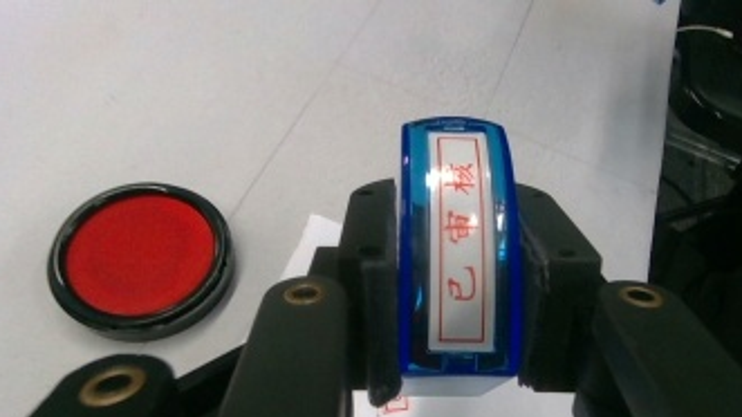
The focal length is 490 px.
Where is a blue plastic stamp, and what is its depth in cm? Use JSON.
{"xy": [460, 249], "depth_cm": 9.7}
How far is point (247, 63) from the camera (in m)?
0.270
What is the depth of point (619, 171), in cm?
27.8
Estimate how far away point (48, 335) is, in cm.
18.6
